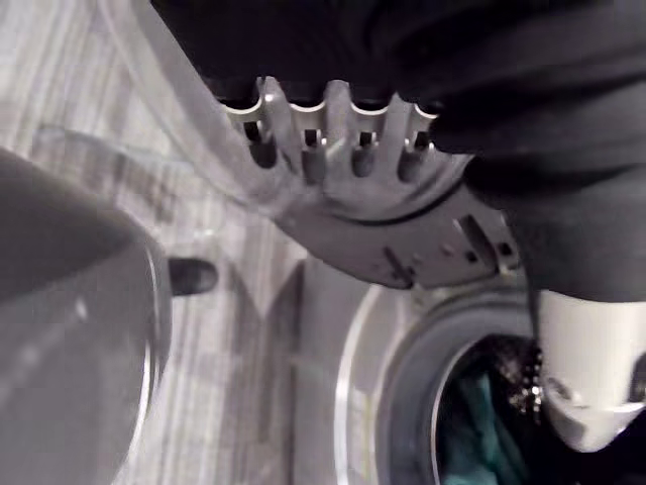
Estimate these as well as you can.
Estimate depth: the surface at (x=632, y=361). 12.7 centimeters
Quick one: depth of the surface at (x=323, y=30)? 6.4 centimeters
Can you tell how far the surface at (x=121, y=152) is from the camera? 54.6 centimeters
